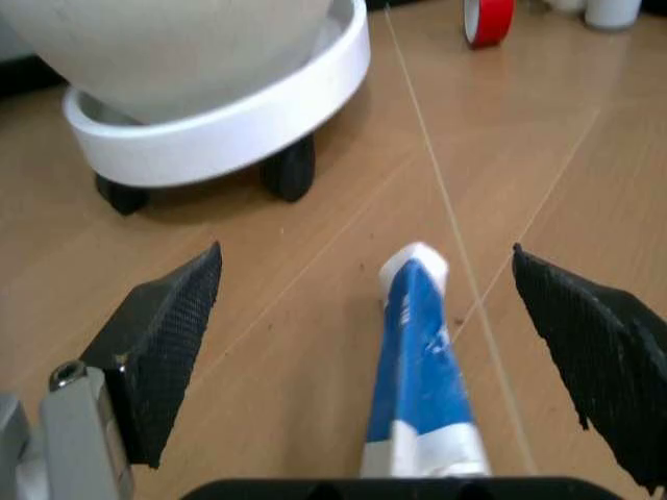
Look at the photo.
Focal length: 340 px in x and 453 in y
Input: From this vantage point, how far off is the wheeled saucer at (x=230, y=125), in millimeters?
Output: 321 mm.
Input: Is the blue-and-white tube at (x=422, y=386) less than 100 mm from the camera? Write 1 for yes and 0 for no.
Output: 0
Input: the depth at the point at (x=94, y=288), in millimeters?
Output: 370 mm.
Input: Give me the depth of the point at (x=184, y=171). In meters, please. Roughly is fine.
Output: 0.33 m.
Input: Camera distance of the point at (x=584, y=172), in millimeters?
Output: 341 mm.
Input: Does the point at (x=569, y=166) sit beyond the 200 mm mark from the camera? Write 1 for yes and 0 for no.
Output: 1
